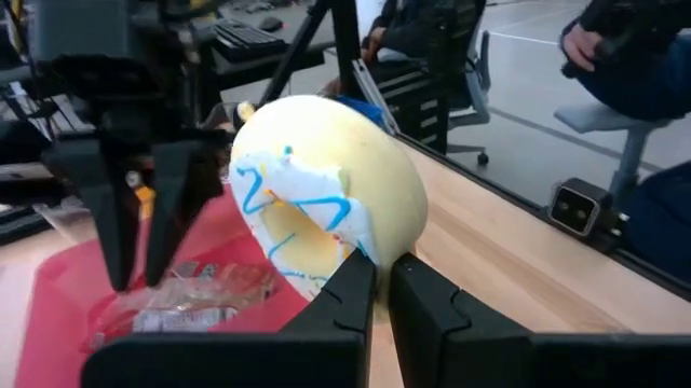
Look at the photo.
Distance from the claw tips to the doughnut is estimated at 4cm.
